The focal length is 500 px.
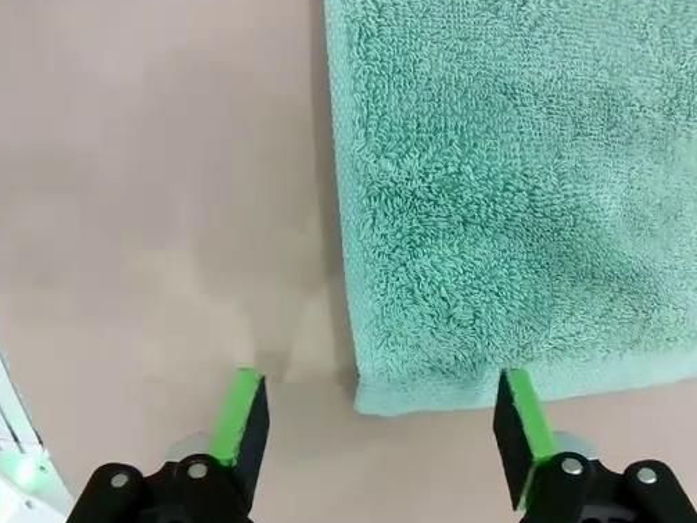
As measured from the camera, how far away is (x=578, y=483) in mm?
86

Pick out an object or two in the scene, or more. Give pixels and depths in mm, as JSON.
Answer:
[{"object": "towel", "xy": [545, 153], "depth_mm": 131}]

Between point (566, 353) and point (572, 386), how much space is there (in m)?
0.017

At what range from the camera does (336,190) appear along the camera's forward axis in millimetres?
135

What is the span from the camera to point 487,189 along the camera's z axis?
134mm

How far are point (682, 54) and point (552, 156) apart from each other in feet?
0.184

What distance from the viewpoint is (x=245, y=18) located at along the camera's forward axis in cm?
11.6

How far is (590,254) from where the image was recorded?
14.4cm

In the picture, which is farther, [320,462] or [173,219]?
[320,462]

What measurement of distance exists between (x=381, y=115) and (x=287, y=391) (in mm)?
93

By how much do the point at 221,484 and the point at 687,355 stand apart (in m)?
0.174

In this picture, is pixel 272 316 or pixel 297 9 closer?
pixel 297 9

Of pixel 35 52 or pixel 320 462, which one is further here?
pixel 320 462

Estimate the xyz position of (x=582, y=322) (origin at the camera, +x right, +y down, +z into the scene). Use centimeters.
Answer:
(7.8, 2.0, 15.4)

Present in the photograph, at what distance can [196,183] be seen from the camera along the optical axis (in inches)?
5.24

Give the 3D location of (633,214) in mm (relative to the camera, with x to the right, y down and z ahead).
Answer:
(89, -15, 139)

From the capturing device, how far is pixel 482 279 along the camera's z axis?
14.6cm

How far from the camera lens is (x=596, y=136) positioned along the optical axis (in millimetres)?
130
